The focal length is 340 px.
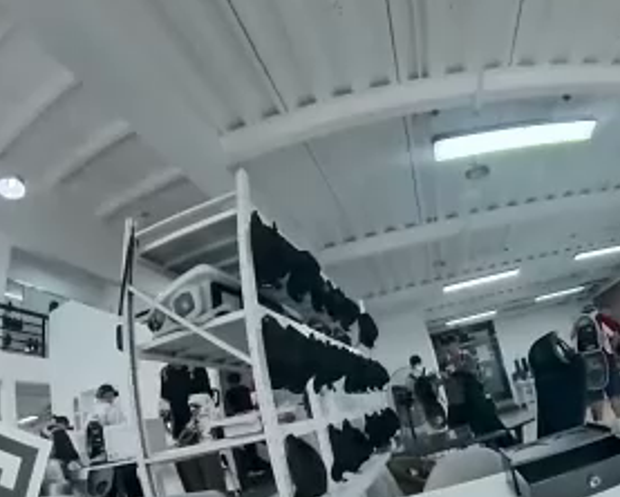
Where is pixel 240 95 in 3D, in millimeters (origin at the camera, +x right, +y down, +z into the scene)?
(-447, -910, 2162)

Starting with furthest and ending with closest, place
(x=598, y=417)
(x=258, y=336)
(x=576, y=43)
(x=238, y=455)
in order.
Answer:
(x=238, y=455) → (x=598, y=417) → (x=576, y=43) → (x=258, y=336)

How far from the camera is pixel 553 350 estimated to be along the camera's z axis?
1.047 metres

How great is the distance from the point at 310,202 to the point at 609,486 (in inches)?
120.89

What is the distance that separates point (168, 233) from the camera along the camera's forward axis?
152.8 centimetres

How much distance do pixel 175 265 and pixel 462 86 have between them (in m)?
1.846

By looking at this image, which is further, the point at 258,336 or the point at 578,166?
the point at 578,166

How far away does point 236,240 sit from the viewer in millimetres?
1617

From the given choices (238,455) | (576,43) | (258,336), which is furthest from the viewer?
(238,455)

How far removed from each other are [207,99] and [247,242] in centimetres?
129.9

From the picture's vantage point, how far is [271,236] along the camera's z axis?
1.335 metres

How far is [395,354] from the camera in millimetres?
4571

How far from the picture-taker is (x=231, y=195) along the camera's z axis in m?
1.411

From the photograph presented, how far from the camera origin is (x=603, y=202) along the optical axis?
3010mm

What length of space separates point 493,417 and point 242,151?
221.5 centimetres

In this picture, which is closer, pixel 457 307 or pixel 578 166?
pixel 578 166

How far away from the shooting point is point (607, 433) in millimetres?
414

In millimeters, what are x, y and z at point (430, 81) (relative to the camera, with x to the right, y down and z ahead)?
(658, -1065, 2010)

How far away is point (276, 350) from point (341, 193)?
2235mm

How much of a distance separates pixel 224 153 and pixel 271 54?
677 millimetres

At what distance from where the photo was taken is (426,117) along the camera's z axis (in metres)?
2.354

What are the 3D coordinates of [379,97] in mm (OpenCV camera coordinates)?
(364, -931, 2075)

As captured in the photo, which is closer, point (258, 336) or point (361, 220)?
point (258, 336)
